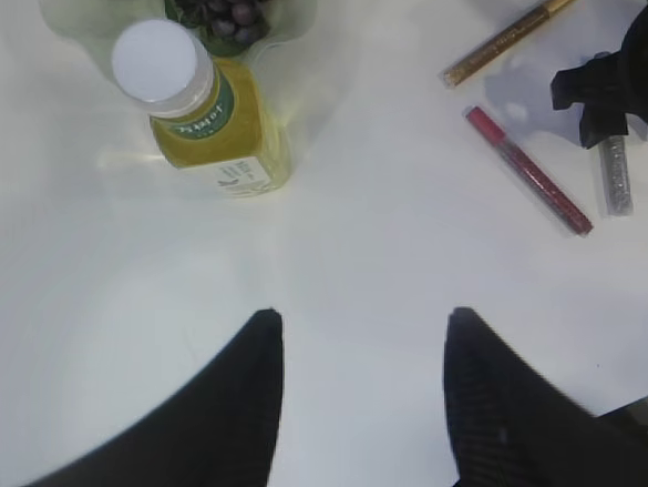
> You're trying to reach the gold glitter-glue tube. Move left or right?
Relative to the gripper, the gold glitter-glue tube is on the right.
> Depth estimate for the gold glitter-glue tube, please. Report lengths in mm. Roughly is fine.
Looking through the camera, the gold glitter-glue tube is about 437 mm away.
> Up or down relative to the camera picture to get the arm pointing at the gold glitter-glue tube?
As shown by the wrist cam, the gripper reaches the gold glitter-glue tube in aim by moving up.
